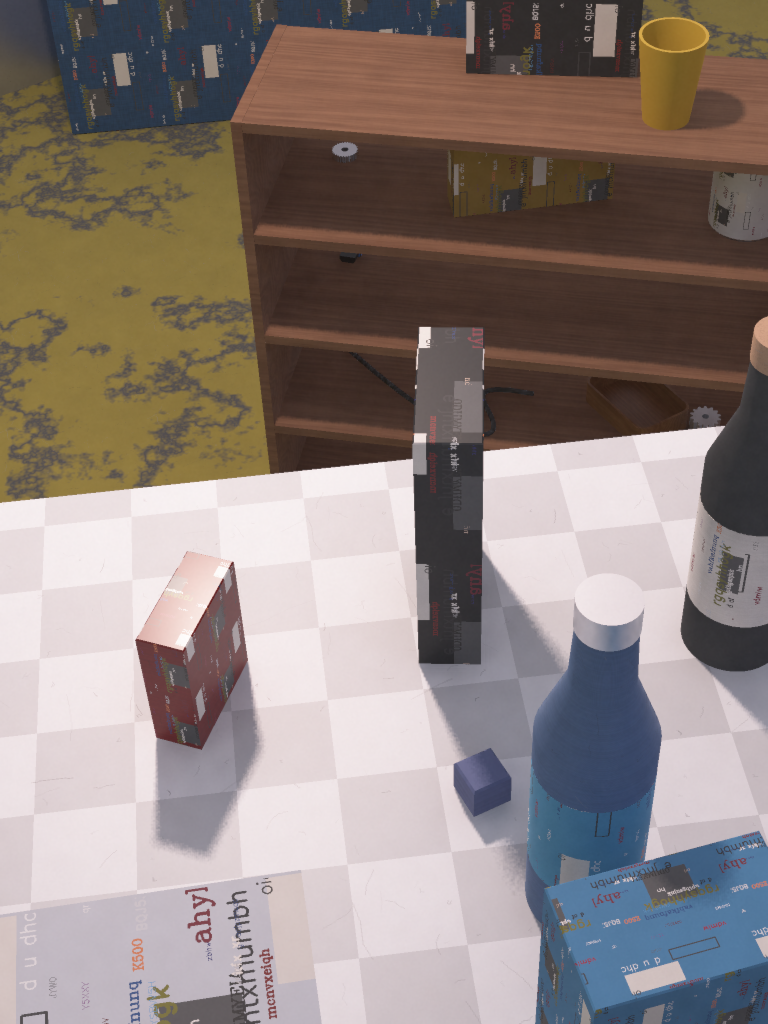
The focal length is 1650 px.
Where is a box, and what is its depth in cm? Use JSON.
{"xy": [449, 493], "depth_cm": 88.1}
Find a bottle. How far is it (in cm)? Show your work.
Position in the image: (593, 747)
Edges: (532, 745), (659, 753)
Size in the image = √((659 − 532)² + (753 − 745)²) = 127 px
Physical size ≈ 5.9 cm
Depth = focal length × physical size / size in the image = 1650 × 5.9 / 127 = 76.7 cm
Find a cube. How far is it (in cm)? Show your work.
Position in the image: (482, 782)
Edges: (471, 756), (494, 807)
Size in the image = √((494 − 471)² + (807 − 756)²) = 56 px
Physical size ≈ 3.1 cm
Depth = focal length × physical size / size in the image = 1650 × 3.1 / 56 = 91.3 cm
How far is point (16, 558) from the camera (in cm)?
105.6
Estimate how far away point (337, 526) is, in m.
1.07
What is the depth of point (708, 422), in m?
1.86
